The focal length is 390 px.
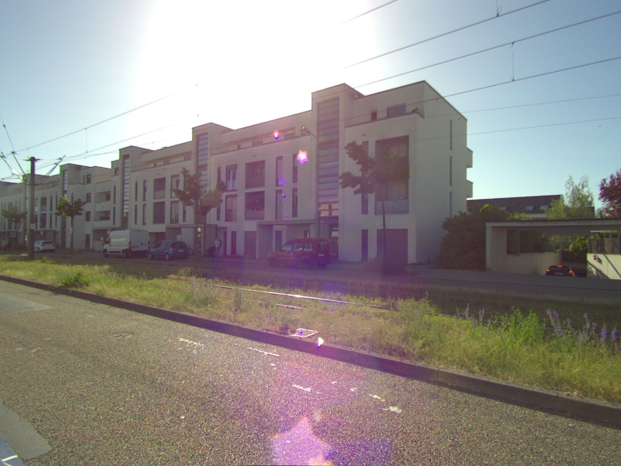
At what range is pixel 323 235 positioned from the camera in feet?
88.9

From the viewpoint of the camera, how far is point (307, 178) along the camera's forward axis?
31.3 meters

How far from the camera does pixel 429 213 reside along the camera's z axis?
27.9 meters

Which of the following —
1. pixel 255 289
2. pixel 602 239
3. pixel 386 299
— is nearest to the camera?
pixel 386 299

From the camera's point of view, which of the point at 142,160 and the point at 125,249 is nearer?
the point at 125,249

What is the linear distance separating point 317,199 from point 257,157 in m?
7.64

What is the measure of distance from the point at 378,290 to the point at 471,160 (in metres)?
29.5

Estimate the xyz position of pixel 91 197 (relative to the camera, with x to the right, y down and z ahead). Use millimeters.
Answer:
(-33489, -5193, 57016)

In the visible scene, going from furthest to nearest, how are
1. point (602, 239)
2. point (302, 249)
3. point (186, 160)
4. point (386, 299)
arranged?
1. point (186, 160)
2. point (602, 239)
3. point (302, 249)
4. point (386, 299)

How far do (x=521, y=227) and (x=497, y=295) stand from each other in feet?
41.8

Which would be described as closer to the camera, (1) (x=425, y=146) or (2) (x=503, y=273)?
(2) (x=503, y=273)

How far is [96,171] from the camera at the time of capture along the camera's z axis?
5691 cm

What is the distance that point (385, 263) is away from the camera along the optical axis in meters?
19.3

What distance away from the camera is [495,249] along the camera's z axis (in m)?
21.2

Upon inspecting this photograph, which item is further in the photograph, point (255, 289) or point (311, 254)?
point (311, 254)

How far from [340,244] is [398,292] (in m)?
17.4

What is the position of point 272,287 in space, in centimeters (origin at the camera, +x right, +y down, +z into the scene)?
(-124, 172, 1256)

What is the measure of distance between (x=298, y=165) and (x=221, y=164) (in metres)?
9.69

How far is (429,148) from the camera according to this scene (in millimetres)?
27996

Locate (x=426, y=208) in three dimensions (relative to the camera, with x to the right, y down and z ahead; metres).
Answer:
(7.99, -1.65, 27.43)

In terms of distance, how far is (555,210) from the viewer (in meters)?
52.1

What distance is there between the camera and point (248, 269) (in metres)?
22.0

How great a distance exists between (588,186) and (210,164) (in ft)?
156
